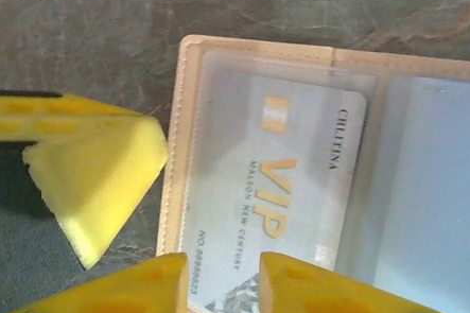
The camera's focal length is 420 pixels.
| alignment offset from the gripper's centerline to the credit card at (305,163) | Right by 0.024 m, up by 0.004 m |
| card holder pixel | (183,132) |
